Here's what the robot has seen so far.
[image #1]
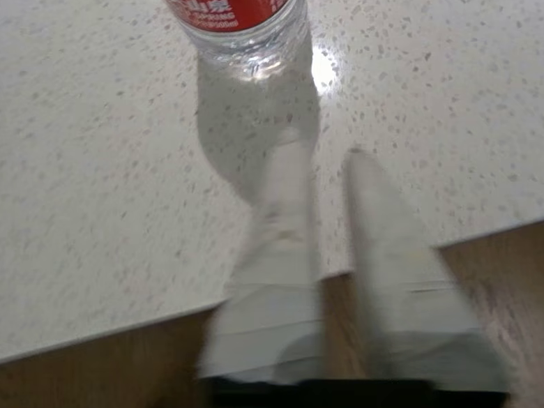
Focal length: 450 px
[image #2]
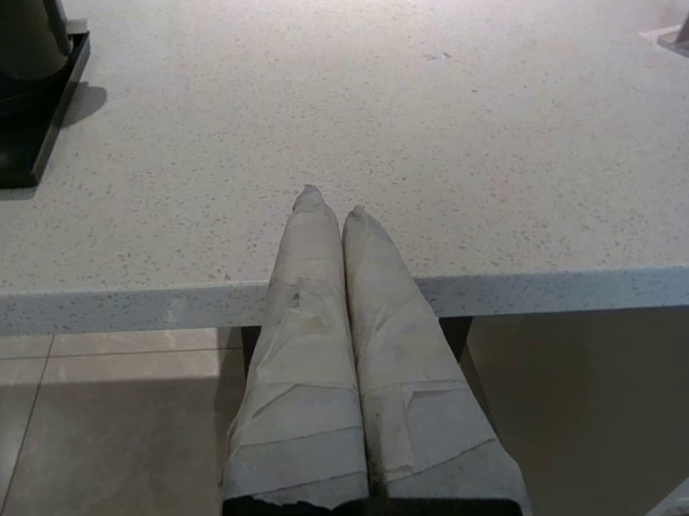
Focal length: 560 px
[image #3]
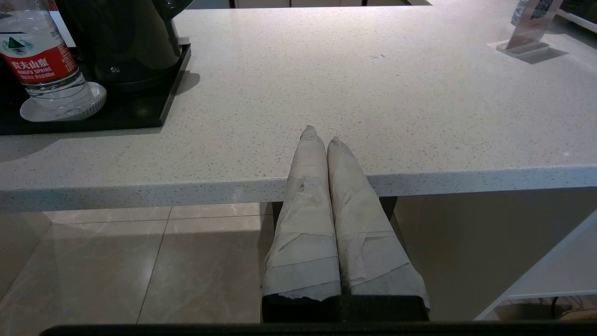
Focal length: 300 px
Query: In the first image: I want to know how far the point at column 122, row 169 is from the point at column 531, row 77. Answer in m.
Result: approximately 0.213 meters
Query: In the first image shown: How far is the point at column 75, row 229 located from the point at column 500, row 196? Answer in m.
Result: approximately 0.218 meters
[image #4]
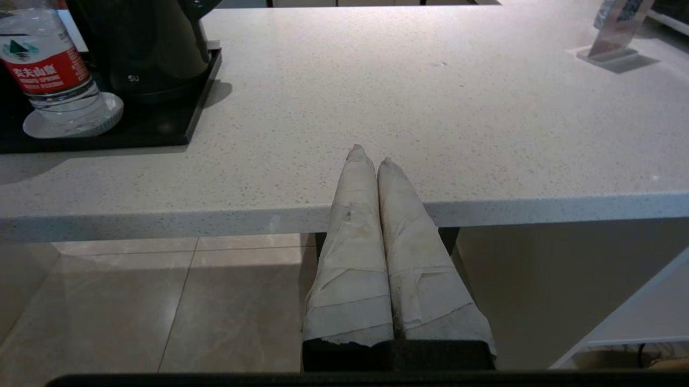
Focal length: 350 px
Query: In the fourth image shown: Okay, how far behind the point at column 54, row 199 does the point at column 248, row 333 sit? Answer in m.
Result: approximately 0.790 meters
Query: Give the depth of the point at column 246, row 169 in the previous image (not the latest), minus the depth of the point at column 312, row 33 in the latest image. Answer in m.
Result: -0.284 meters
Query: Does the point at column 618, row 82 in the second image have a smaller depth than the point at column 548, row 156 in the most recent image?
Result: no
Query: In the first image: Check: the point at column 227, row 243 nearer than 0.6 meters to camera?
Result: yes
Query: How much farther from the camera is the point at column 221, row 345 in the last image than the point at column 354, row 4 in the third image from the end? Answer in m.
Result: 0.473 meters
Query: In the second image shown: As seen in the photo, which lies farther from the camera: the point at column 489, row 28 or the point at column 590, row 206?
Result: the point at column 489, row 28
